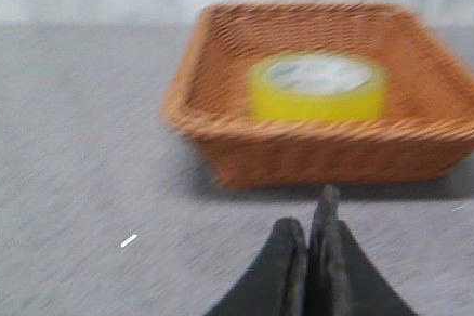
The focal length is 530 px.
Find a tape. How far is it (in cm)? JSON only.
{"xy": [320, 94], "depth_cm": 38.8}
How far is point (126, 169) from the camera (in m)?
0.413
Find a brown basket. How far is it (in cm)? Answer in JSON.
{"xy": [443, 114], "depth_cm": 44.7}
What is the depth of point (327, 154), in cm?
35.6
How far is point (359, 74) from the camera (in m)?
0.442
